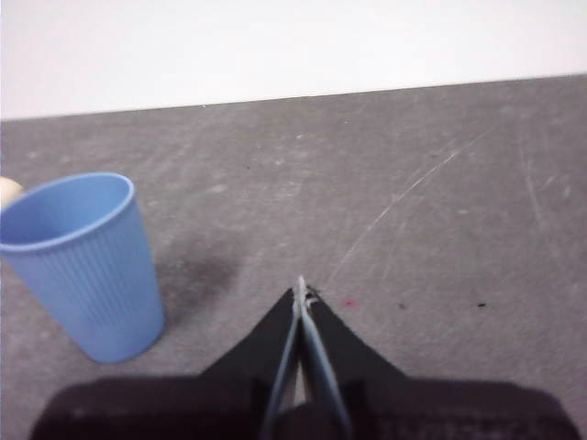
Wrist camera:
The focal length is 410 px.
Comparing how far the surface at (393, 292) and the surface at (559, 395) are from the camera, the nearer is the surface at (559, 395).
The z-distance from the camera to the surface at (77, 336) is 26.4 cm.
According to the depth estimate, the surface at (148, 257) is 27.3 cm from the camera.
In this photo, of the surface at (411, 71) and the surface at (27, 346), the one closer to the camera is the surface at (27, 346).
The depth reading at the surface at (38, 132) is 73.2 cm.
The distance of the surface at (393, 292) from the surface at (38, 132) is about 71.2 cm.
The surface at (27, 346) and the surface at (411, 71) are 64.2 cm apart.
